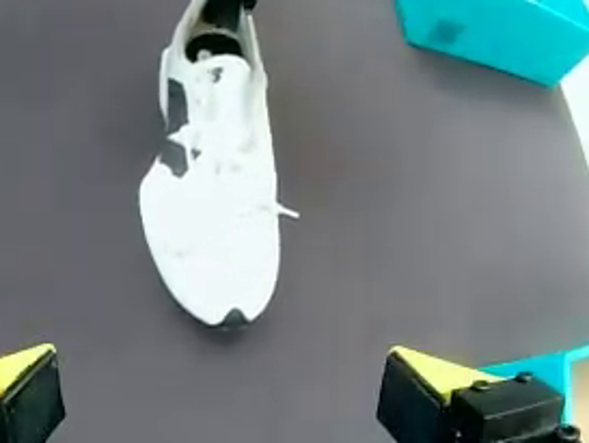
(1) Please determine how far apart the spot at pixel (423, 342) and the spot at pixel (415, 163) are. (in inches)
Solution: Around 7.7 inches.
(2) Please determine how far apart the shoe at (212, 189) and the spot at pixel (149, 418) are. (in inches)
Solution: Around 7.5 inches.
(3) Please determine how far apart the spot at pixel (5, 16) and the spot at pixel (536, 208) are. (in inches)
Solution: Around 27.3 inches.
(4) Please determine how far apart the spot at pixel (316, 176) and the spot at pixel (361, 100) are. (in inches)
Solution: Around 4.7 inches.
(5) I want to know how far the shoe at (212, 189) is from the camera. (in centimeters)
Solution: Around 33.0 centimeters.
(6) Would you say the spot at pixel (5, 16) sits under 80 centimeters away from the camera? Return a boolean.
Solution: True
